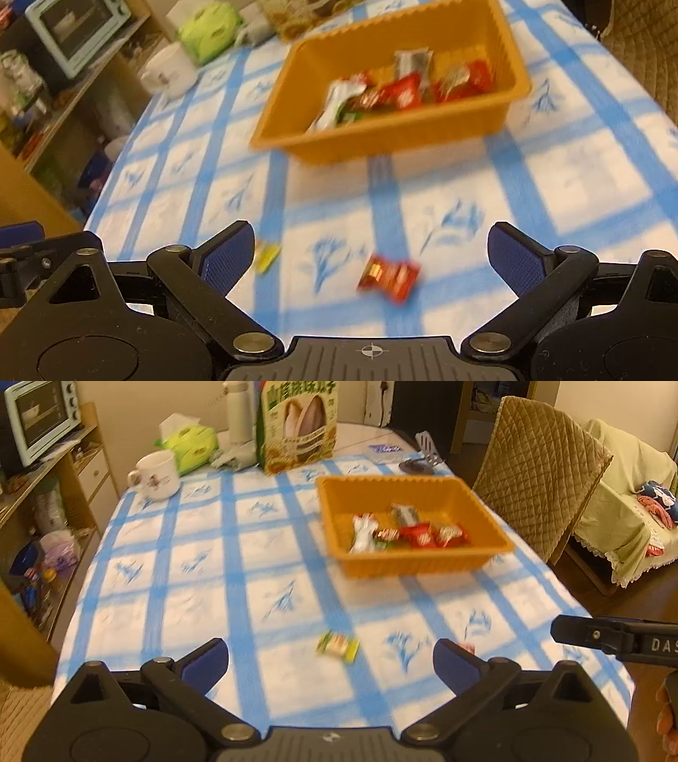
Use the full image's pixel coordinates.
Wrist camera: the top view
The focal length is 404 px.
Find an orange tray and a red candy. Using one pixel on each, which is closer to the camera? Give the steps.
Orange tray: pixel (400, 135), depth: about 38.3 cm
Red candy: pixel (389, 278), depth: about 29.2 cm
Compare the depths: 29.2 < 38.3
Closer: red candy
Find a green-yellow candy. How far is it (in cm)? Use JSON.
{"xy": [266, 256], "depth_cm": 36.4}
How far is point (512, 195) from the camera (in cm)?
32.7
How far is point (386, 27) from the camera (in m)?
0.51
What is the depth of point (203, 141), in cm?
57.2
